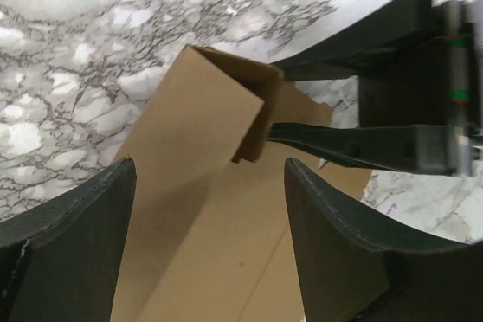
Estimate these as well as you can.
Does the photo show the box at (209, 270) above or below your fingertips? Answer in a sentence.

The box at (209, 270) appears below the fingertips in the photo.

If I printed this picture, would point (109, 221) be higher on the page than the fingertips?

No.

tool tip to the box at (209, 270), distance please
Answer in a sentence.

The gap between the jaw tips and the box is about 16.7cm.

